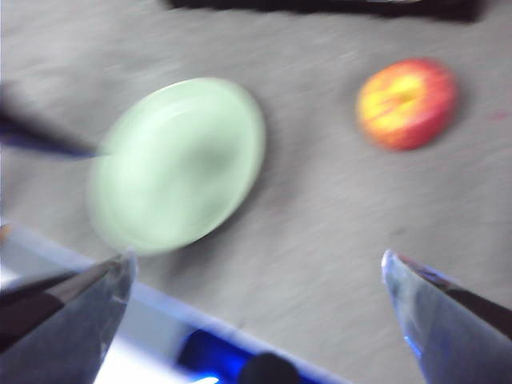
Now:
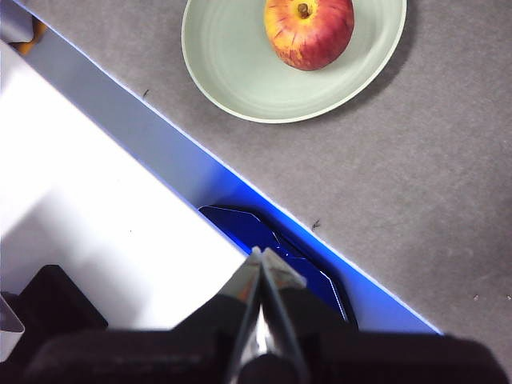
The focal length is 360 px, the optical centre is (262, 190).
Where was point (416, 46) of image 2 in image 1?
[276, 152]
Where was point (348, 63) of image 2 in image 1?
[230, 180]
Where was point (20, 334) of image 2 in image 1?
out of view
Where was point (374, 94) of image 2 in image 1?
[256, 197]
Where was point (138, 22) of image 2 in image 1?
[62, 197]
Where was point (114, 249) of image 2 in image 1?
out of view
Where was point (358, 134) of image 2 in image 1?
[253, 233]
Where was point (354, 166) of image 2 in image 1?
[257, 262]
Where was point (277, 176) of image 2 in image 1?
[198, 292]
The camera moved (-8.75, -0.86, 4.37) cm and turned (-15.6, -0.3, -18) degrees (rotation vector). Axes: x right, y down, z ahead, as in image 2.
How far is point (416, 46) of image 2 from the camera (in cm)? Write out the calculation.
Match in image 1: (276, 152)
Lens distortion: small
Without the rotation = (276, 152) rotated by (15.6, 0.3, 18) degrees = (307, 56)
Shift in x = 307 - 416 = -109 px
Pixels from centre = 307 - 262 = 45 px
Depth = (focal length * move right - pixels from centre * move ahead) / shift = (360 * (-8.75) - 45 * 4.37) / (-109) = (-3150 - 196.65) / (-109) = -3346.65 / (-109) = 30.7 cm
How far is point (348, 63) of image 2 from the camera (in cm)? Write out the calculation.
Match in image 1: (230, 180)
Lens distortion: small
Without the rotation = (230, 180) rotated by (15.6, 0.3, 18) degrees = (251, 70)
Shift in x = 251 - 348 = -97 px
Pixels from centre = 251 - 262 = -11 px
Depth = (focal length * move right - pixels from centre * move ahead) / shift = (360 * (-8.75) - (-11) * 4.37) / (-97) = (-3150 - (-48.07)) / (-97) = -3101.93 / (-97) = 32.0 cm
